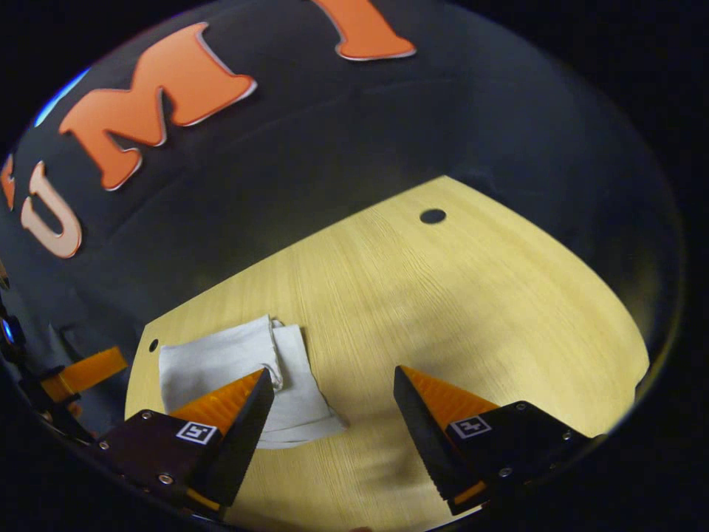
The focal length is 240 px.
### The point at x=221, y=363 and the surface at x=221, y=332: distance? Answer in cm.
8.5

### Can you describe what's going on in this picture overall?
A gripper with two black and orange fingers is held open above a pale wooden tabletop. A folded light grey piece of fabric lies on the left part of the table. Behind it is a dark backdrop with large orange letters on it.

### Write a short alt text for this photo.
Gripper above folded cloth on a wooden table

### What's the distance from my viewpoint to the surface at x=413, y=267? Answer in cm.
38.0

### how much further back is the surface at x=221, y=332 compared to the surface at x=314, y=351
Answer in cm.
6.0

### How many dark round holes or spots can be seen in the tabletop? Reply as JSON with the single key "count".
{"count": 2}

### For this image, determine the depth of the point at x=221, y=363. Answer in cm.
31.8

